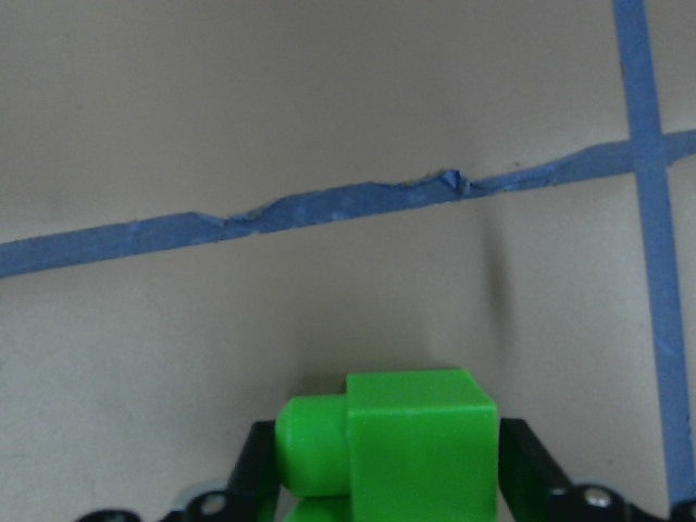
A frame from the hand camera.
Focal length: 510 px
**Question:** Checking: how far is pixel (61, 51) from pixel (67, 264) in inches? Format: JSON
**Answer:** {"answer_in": 2.5}

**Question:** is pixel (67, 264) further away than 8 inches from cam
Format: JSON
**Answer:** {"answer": false}

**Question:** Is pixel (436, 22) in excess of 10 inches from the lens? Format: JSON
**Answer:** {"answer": false}

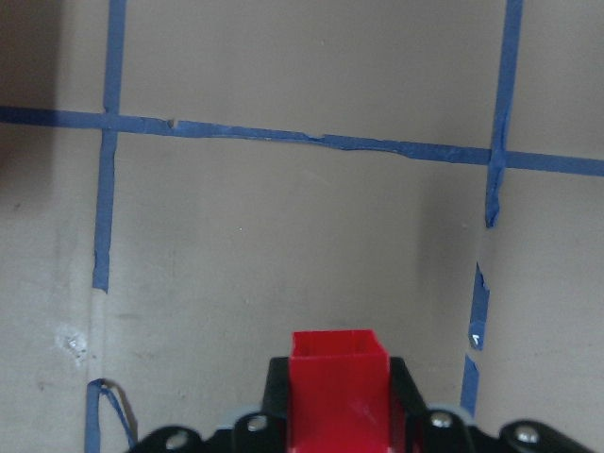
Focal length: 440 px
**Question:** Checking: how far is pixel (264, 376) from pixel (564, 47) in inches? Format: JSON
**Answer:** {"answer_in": 10.7}

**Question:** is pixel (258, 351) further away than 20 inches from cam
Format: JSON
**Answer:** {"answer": false}

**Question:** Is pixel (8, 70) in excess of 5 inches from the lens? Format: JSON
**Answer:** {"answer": true}

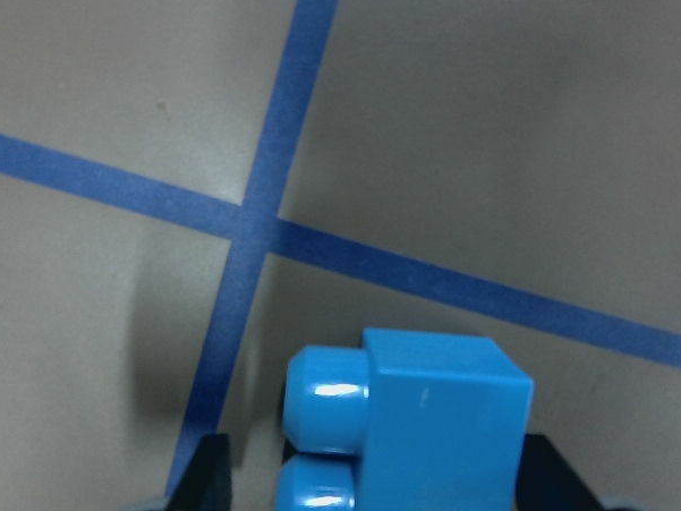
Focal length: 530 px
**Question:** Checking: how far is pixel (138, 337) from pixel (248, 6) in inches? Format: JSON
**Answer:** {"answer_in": 3.7}

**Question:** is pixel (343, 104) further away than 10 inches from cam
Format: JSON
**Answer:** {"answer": false}

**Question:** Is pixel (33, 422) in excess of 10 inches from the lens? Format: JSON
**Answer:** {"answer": false}

